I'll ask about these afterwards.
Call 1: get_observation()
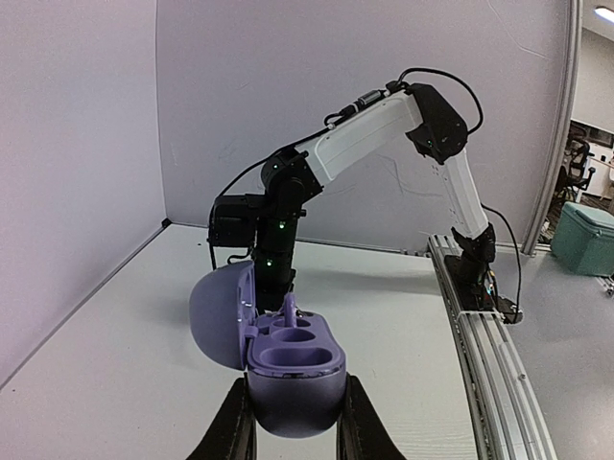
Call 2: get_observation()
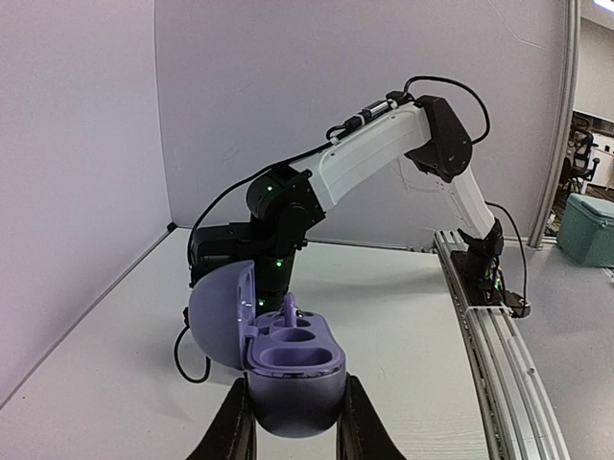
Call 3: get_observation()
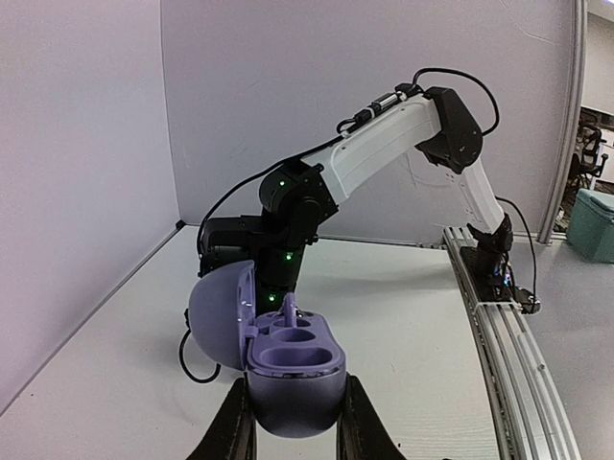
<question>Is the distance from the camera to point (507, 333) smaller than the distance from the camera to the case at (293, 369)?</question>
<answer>Nope</answer>
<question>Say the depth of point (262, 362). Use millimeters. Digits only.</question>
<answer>77</answer>
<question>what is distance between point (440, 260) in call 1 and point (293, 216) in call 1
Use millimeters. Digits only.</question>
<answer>470</answer>
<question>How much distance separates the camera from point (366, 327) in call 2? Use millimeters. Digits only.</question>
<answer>543</answer>
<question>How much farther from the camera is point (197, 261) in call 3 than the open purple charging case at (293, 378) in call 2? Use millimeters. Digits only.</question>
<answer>655</answer>
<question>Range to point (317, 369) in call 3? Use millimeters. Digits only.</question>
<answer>74</answer>
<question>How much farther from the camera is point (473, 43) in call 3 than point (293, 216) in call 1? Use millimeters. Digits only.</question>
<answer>149</answer>
